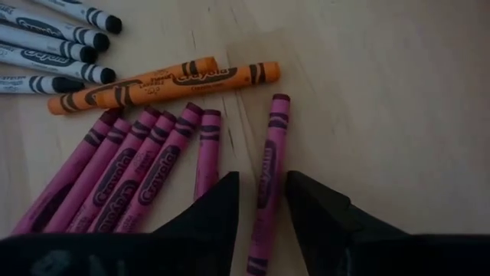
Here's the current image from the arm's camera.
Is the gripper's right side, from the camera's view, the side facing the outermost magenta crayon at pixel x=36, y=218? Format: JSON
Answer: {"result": "no"}
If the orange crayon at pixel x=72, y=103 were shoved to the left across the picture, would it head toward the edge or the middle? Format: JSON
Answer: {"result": "the edge"}
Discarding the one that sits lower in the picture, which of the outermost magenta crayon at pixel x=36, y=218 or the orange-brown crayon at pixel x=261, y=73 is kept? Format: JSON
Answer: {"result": "the orange-brown crayon"}
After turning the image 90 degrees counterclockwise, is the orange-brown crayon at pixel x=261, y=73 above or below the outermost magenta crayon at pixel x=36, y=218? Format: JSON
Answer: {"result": "above"}
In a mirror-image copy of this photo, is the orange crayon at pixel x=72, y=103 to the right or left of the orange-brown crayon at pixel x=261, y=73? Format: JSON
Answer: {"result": "right"}
